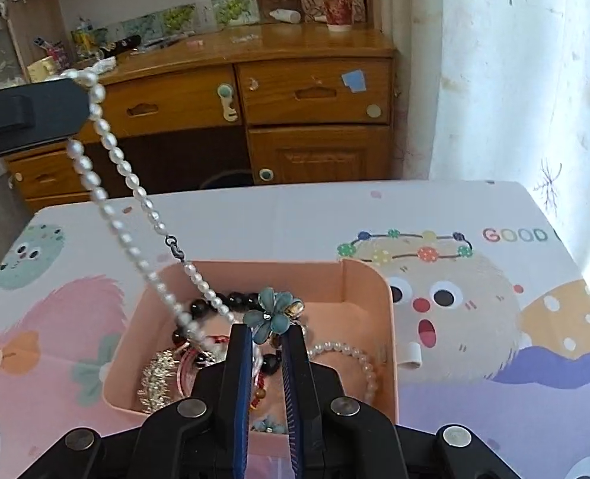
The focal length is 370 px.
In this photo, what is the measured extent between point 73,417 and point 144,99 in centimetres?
76.9

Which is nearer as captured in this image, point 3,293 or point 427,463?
point 427,463

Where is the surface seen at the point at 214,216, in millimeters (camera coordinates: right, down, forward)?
(-88, -26, 392)

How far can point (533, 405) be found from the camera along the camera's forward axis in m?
0.20

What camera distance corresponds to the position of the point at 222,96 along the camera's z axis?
0.78m

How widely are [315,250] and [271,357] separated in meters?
0.13

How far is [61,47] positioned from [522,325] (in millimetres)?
1558

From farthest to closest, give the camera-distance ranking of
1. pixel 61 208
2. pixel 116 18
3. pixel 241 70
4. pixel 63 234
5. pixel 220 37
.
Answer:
pixel 116 18, pixel 220 37, pixel 241 70, pixel 61 208, pixel 63 234

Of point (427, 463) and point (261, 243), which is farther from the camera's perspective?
point (261, 243)

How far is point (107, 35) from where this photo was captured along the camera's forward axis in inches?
44.54

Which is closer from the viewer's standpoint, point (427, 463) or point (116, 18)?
point (427, 463)

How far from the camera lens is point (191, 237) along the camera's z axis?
0.37 metres

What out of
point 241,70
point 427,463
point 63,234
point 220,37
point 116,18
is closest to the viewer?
point 427,463

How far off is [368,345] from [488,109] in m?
0.35

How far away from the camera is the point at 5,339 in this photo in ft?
0.89

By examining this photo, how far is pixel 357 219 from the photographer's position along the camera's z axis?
37.0cm

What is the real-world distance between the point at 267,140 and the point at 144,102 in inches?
12.65

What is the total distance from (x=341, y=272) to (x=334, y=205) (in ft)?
0.46

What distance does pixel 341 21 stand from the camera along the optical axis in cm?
82.7

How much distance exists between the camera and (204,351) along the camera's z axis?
24.1cm

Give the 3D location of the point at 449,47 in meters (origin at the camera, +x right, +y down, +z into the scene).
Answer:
(0.201, -0.243, 0.386)

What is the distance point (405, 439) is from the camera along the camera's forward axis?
6.9cm

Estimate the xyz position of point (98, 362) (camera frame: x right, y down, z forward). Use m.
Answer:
(-0.162, 0.103, 0.258)
